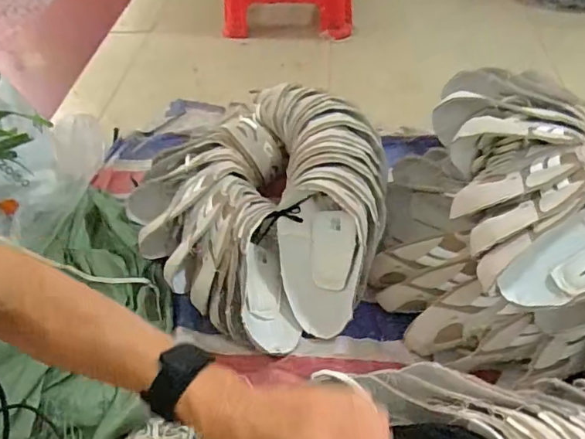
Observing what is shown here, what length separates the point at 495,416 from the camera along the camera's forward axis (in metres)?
0.49

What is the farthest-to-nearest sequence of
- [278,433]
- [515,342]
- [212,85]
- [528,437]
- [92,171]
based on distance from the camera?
1. [212,85]
2. [92,171]
3. [515,342]
4. [528,437]
5. [278,433]

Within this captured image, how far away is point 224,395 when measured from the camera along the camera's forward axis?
0.34m

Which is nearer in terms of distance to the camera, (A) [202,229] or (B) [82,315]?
(B) [82,315]

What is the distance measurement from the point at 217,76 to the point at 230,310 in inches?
30.25

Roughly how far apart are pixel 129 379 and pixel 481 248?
1.542 ft

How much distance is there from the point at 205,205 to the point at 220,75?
0.60 m

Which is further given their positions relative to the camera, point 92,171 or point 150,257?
point 92,171

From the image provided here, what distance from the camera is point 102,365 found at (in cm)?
34.1

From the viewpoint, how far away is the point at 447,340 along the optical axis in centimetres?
75.7

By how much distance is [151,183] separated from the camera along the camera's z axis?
91.1 centimetres

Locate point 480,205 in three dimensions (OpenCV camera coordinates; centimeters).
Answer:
(24.2, -1.8, 66.5)

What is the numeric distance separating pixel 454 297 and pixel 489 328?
0.06 m

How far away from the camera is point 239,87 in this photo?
1343mm

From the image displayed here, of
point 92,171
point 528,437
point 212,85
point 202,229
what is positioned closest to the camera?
point 528,437

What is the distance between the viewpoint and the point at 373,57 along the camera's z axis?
1.41m

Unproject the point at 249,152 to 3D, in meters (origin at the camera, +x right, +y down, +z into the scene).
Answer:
(-0.083, -0.130, 0.975)

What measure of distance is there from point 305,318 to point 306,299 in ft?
0.10

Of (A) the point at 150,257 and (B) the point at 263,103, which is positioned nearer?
(A) the point at 150,257

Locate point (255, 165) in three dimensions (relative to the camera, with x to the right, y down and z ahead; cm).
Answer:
(-7.3, -10.5, 98.3)

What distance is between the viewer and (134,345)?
341 mm

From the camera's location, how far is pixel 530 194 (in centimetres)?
67.3

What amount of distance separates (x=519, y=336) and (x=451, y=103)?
0.35 m
